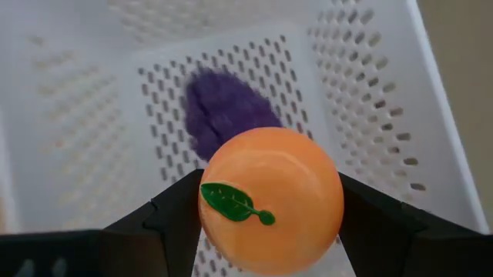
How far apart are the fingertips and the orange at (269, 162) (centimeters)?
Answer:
about 3.5 cm
